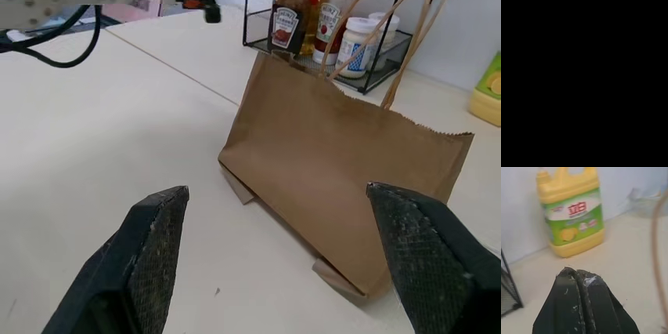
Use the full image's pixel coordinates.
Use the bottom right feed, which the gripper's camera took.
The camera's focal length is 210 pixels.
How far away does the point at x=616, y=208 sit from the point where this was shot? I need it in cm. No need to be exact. 77 cm
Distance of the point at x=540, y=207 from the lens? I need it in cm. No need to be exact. 59 cm
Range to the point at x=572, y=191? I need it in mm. 494 mm
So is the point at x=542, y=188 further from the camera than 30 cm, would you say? yep
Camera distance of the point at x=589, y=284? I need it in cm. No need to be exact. 8 cm
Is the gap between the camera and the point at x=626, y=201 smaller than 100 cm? yep
